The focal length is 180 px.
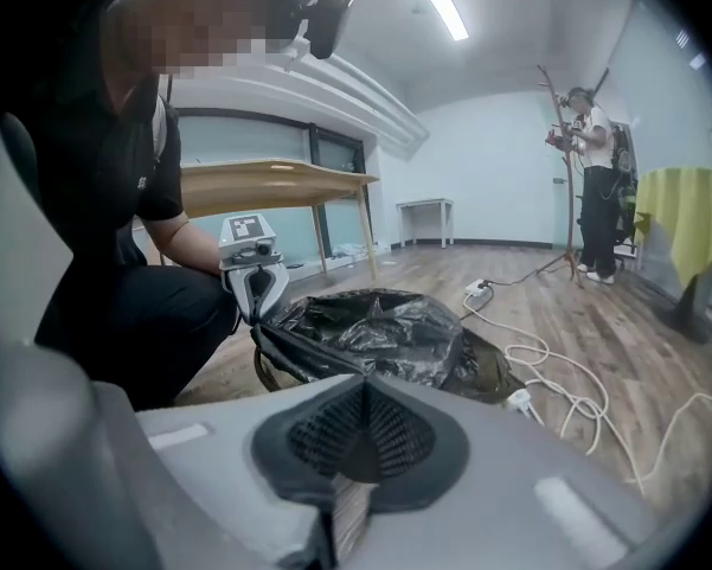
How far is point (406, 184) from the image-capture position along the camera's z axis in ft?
9.961

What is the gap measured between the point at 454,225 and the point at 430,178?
0.968 meters

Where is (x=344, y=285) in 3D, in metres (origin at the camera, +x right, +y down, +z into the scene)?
(-0.089, 0.000, 1.335)

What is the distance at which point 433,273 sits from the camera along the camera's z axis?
4.438ft

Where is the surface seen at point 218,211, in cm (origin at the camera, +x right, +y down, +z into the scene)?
(-94.5, -50.3, 101.6)

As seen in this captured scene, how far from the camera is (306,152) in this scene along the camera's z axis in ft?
6.221

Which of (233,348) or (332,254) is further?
(332,254)

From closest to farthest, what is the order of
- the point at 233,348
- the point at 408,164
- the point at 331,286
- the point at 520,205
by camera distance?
1. the point at 233,348
2. the point at 331,286
3. the point at 520,205
4. the point at 408,164

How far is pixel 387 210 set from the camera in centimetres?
272.8

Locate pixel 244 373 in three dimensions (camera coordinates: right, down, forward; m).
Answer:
(-0.376, 0.294, 0.510)

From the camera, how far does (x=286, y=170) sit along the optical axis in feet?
2.526

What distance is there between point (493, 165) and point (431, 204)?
3.940 feet

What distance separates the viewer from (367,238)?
51.90 inches

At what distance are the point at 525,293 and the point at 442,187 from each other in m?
2.668

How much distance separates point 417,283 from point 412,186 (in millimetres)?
2757

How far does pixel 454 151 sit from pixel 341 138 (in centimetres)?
187.0

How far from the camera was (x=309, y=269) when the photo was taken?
6.180 ft

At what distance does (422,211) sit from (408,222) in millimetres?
348

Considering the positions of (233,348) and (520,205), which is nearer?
(233,348)

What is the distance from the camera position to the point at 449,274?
4.174ft

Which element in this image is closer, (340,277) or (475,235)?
(340,277)

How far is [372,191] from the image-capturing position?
2.636 meters

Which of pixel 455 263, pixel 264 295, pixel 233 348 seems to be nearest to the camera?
pixel 264 295
